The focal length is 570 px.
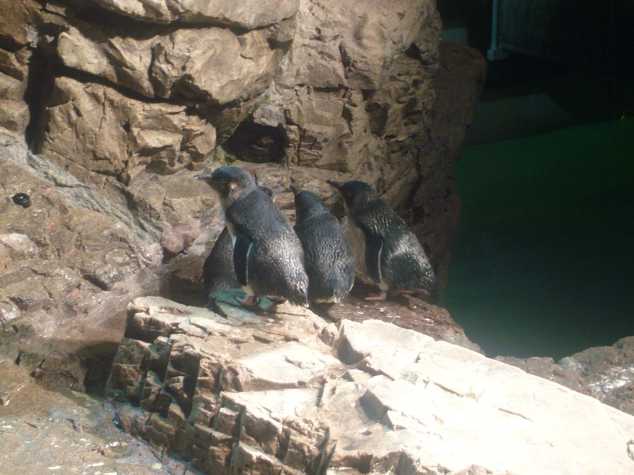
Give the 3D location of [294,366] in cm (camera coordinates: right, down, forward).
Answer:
(-11, 63, 277)

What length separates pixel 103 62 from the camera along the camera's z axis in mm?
3859

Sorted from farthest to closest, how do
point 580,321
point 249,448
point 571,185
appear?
point 571,185
point 580,321
point 249,448

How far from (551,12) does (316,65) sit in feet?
12.7

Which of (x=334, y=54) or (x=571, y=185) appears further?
(x=571, y=185)

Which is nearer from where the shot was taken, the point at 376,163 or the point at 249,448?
the point at 249,448

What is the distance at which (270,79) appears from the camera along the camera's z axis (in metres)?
4.78

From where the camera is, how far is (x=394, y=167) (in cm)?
630

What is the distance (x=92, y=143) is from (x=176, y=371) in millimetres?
1998

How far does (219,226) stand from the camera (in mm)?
4809

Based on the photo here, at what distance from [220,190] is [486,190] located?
6.28 m

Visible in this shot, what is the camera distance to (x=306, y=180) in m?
5.36

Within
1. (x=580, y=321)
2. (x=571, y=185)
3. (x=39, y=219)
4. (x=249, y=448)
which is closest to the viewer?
(x=249, y=448)

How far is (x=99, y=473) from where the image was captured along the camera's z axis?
2.55 m

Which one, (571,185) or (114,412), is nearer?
(114,412)

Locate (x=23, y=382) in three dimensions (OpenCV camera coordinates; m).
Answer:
(-1.63, 0.81, 3.16)

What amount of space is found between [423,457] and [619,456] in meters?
0.80

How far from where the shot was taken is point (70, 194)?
13.4 feet

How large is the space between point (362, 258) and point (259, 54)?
8.16ft

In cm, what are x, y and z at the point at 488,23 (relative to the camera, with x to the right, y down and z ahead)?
(213, -267, 710)

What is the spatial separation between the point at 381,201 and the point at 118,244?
2.20 metres

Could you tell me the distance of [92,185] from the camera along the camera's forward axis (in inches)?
164

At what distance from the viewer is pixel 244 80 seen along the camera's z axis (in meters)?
4.45
